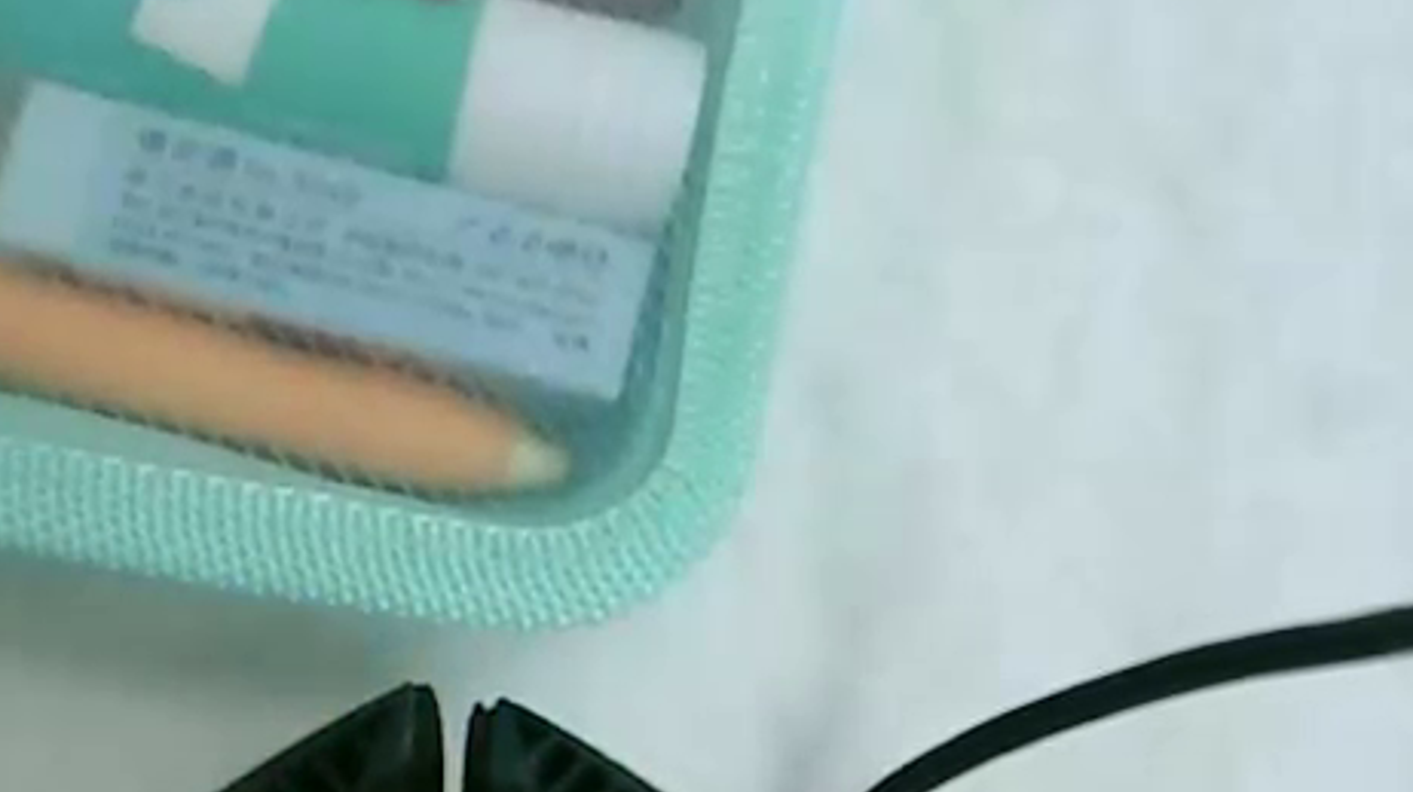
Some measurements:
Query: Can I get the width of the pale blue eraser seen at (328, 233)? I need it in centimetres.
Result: 2.1
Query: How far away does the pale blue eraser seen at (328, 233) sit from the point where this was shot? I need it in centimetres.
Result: 16.5
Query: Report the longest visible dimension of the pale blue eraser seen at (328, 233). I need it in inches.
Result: 3.0
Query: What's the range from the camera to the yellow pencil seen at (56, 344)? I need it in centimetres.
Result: 15.9
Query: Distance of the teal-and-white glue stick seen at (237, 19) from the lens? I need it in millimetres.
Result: 161
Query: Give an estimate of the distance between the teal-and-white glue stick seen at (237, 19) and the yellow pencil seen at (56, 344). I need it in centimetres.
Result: 4.3
